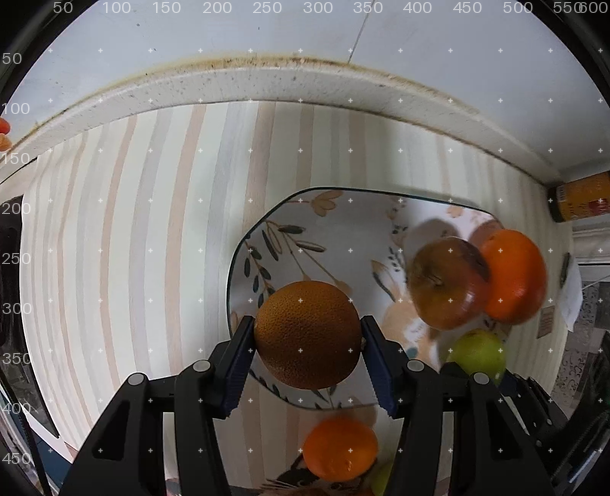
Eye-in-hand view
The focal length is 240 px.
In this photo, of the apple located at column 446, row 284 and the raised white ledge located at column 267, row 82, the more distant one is the raised white ledge.
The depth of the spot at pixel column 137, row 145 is sixteen centimetres.
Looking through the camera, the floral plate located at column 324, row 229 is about seventeen centimetres away.
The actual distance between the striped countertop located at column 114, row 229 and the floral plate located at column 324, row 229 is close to nineteen centimetres.
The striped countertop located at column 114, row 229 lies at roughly sixteen centimetres from the camera.
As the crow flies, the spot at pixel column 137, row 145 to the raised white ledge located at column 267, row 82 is fourteen centimetres.
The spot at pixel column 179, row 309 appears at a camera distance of seventeen centimetres.
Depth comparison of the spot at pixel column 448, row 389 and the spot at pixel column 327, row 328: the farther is the spot at pixel column 327, row 328.
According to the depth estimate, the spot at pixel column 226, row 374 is seven centimetres from the camera.
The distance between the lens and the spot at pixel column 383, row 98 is seventeen centimetres.
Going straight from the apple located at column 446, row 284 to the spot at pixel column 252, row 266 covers thirteen centimetres.
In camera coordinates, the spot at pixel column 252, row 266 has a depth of fifteen centimetres.
